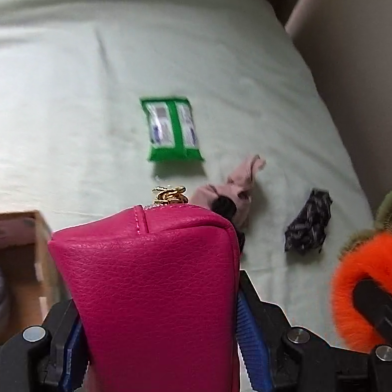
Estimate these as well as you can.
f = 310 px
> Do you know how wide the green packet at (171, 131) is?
67 millimeters.
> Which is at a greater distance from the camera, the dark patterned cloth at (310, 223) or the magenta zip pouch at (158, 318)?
The dark patterned cloth.
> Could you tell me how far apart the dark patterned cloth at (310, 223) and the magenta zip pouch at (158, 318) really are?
359 millimeters.
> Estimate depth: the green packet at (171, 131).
410 millimeters.
